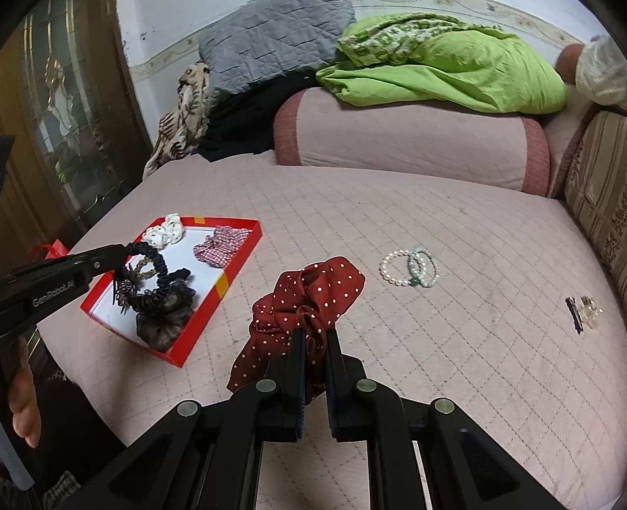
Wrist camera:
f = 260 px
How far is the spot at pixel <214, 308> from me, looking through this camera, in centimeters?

31.2 cm.

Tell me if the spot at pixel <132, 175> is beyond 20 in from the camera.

Yes

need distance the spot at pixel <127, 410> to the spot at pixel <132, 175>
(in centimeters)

My estimate is 125.5 cm.

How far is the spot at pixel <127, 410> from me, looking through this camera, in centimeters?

About 20.4 cm.

